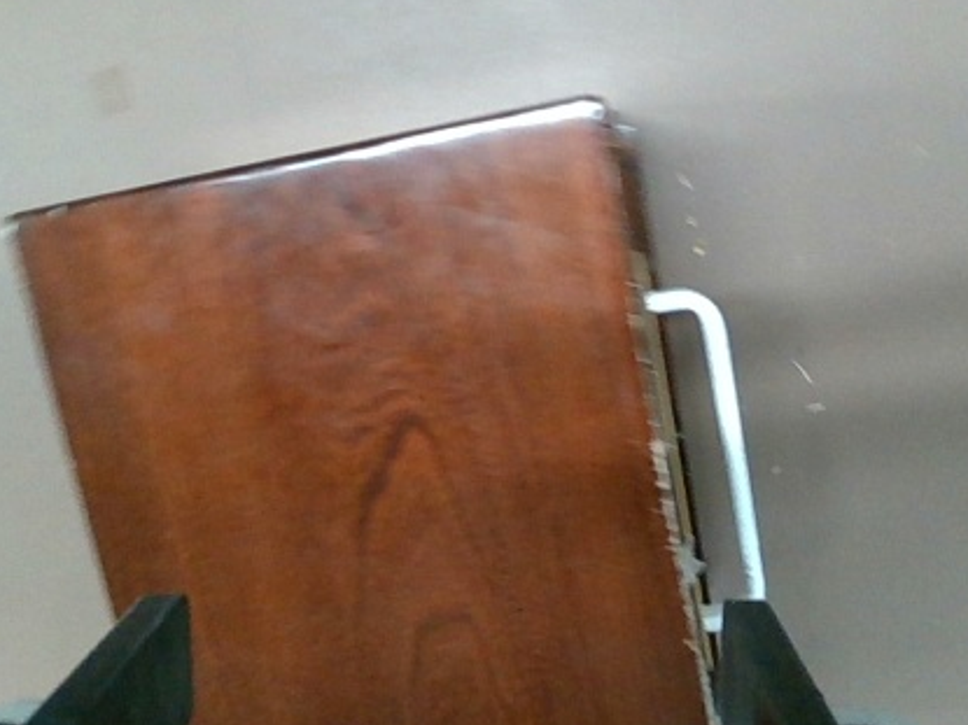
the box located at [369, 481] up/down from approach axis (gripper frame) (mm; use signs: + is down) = 43
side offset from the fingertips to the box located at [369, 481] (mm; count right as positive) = -52
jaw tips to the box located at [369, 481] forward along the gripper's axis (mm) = 214
